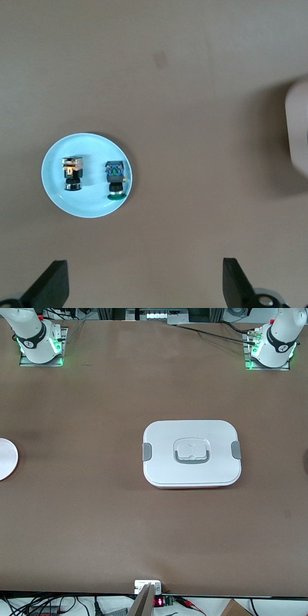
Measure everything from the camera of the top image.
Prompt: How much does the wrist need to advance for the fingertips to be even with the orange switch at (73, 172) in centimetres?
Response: 35.4

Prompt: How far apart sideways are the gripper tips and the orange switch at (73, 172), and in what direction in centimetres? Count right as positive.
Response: -16.8

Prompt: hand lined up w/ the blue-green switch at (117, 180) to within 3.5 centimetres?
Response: No

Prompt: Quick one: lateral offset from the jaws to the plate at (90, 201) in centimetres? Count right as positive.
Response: -15.0

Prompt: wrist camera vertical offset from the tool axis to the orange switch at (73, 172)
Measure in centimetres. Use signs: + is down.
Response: -1.6

